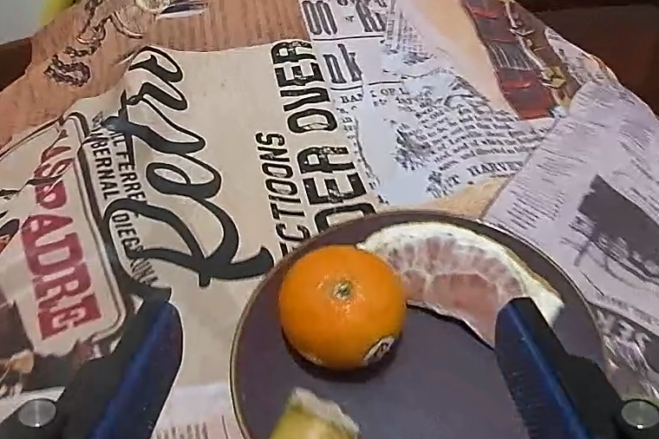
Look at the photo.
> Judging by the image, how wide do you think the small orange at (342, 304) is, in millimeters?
approx. 61 millimeters
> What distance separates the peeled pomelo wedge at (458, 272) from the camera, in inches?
approx. 11.1 inches
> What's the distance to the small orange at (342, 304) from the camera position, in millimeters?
approx. 242 millimeters
